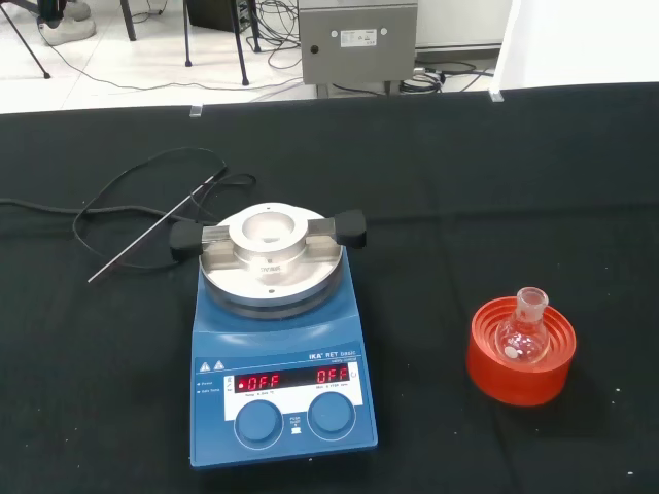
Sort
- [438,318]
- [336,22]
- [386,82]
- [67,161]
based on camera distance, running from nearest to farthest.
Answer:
[438,318], [67,161], [336,22], [386,82]

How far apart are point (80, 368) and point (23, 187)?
0.361 meters

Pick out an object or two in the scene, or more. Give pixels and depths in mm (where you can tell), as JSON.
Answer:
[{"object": "small clear glass flask", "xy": [522, 337]}, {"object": "round dull-metal block", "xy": [271, 248], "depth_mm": 589}]

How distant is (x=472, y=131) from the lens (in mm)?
975

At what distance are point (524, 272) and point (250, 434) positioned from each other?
1.237ft

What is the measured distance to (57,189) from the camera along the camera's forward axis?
870 millimetres

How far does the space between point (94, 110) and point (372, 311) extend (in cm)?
63.4

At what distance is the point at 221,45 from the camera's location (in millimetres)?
3072

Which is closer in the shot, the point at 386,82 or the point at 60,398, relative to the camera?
the point at 60,398

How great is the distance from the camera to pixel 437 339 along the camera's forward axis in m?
0.655

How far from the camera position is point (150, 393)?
1.995 feet

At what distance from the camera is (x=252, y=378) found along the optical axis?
22.02 inches

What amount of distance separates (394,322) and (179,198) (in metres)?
0.358

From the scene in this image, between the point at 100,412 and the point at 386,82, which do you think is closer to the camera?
the point at 100,412

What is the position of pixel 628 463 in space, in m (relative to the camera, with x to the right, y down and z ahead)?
(0.254, 0.186, 0.545)

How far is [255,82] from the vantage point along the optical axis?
9.067 feet

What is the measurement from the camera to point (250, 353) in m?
0.574

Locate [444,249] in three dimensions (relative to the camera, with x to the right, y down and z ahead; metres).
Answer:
(0.136, 0.002, 0.762)
